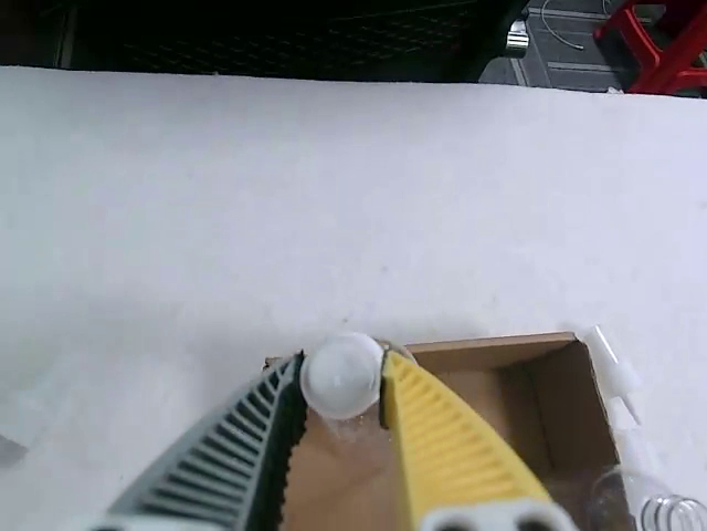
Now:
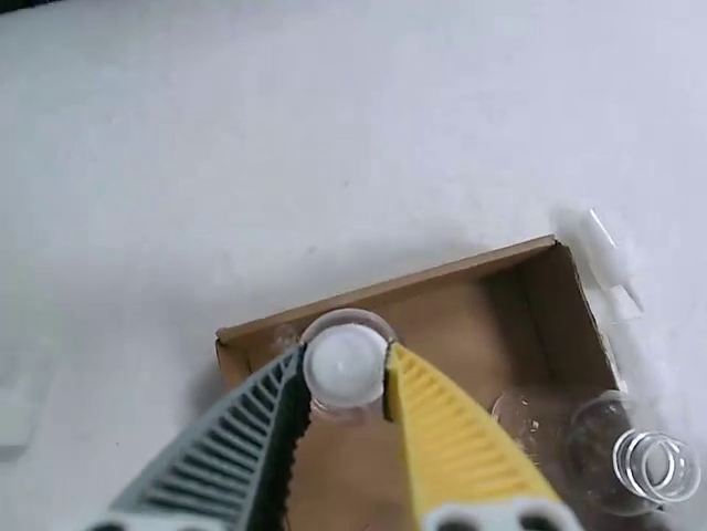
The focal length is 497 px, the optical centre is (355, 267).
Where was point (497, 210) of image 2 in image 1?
[515, 311]
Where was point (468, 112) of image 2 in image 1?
[498, 227]
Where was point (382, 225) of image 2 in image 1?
[413, 304]
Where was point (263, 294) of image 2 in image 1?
[294, 346]
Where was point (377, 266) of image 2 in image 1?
[403, 339]
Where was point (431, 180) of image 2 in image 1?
[460, 275]
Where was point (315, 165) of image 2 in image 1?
[362, 243]
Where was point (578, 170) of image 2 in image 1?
[587, 292]
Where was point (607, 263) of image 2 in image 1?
[608, 376]
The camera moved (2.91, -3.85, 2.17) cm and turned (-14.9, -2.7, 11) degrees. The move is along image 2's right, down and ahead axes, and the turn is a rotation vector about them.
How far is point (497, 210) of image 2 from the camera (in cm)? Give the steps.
In image 1: (515, 311)
Lens distortion: small
Without the rotation = (515, 311) rotated by (14.9, 2.7, -11) degrees = (538, 146)
Disparity in y = 146 − 210 = -64 px
Pixels from centre = 146 − 267 = -121 px
Depth = (focal length × move down − pixels from centre × move ahead) / disparity = (497 × (-3.85) − (-121) × 2.17) / (-64) = (-1913.45 − (-262.57)) / (-64) = -1650.88 / (-64) = 25.8 cm
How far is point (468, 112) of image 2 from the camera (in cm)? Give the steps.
In image 1: (498, 227)
Lens distortion: small
Without the rotation = (498, 227) rotated by (14.9, 2.7, -11) degrees = (510, 58)
Disparity in y = 58 − 112 = -54 px
Pixels from centre = 58 − 267 = -209 px
Depth = (focal length × move down − pixels from centre × move ahead) / disparity = (497 × (-3.85) − (-209) × 2.17) / (-54) = (-1913.45 − (-453.53)) / (-54) = -1459.92 / (-54) = 27.0 cm
